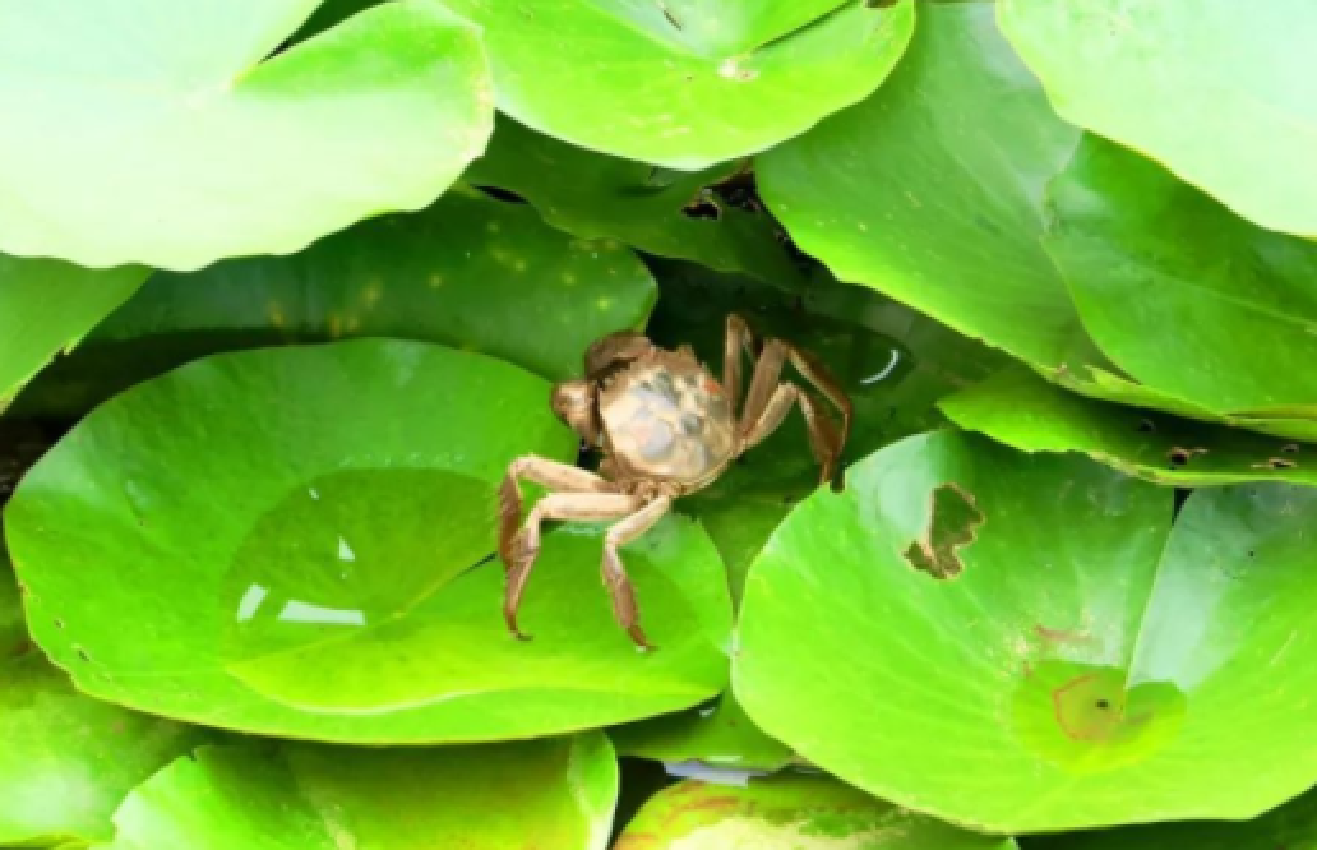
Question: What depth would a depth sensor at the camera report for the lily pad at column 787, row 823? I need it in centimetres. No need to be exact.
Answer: 57 cm

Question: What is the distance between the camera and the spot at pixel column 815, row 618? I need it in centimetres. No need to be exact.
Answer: 56 cm

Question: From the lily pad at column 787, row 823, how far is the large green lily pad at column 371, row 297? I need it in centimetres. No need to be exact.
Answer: 19 cm

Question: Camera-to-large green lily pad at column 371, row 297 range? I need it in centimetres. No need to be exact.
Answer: 65 cm

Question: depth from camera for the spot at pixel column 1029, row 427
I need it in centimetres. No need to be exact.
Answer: 58 cm

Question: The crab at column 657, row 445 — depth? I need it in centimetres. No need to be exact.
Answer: 65 cm

